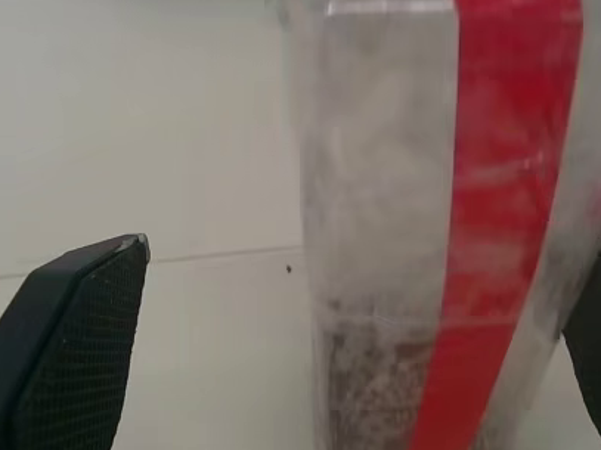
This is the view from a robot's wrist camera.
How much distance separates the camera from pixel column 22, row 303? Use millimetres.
~70 millimetres

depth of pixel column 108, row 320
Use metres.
~0.081 metres

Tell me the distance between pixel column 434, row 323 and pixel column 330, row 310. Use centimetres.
~1.7 centimetres

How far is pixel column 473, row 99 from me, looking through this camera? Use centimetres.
~6.2 centimetres

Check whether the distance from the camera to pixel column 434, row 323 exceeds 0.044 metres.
yes

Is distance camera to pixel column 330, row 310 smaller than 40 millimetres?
no

